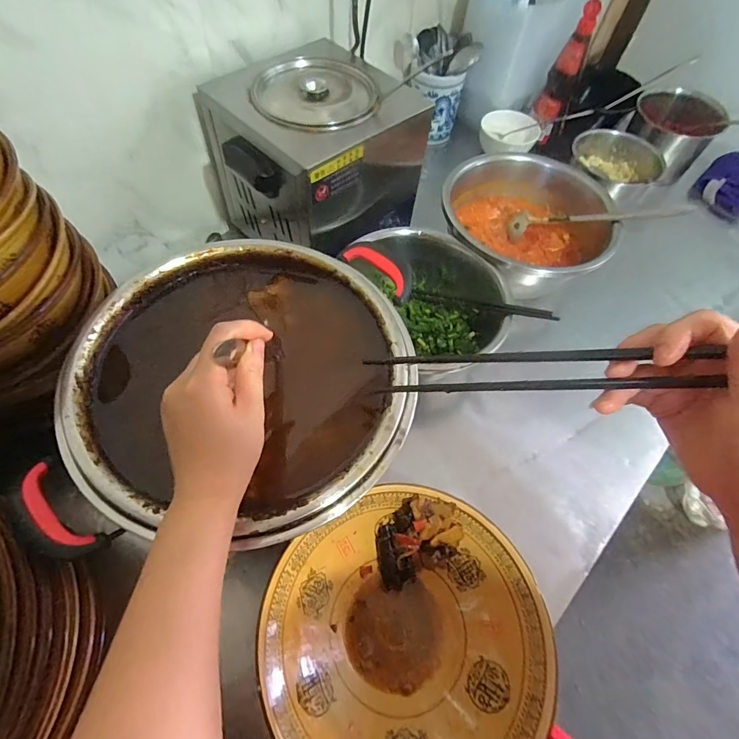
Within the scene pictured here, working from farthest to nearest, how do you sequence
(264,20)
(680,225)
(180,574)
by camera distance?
(680,225)
(264,20)
(180,574)

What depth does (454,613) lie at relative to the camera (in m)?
0.411

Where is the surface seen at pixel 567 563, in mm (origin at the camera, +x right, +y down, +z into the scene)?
(218, 216, 472)

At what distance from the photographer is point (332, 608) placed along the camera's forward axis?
1.311 ft

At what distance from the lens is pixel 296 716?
0.329 metres

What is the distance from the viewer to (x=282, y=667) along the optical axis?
1.128ft

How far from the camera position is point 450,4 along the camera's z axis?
29.03 inches

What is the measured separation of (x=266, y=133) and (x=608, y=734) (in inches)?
56.47

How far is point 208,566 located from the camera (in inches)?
8.77

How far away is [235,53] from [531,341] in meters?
0.578

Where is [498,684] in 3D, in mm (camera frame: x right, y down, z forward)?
(110, 271, 363)

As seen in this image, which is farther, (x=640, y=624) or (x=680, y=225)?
(x=640, y=624)

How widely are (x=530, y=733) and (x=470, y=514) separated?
16.6cm

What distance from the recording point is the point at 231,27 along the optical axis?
50.6 cm

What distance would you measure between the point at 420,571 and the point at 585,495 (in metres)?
0.224

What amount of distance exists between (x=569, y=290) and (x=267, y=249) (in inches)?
19.92

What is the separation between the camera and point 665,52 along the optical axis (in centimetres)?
130.1

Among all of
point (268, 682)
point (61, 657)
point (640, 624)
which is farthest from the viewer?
point (640, 624)

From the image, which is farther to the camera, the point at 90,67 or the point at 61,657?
the point at 90,67

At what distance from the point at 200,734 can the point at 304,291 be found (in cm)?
32.9

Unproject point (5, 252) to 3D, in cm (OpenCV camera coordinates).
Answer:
(-26.9, -8.6, 29.9)

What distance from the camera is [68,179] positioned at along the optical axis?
46.9 cm

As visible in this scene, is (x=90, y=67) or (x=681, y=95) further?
(x=681, y=95)
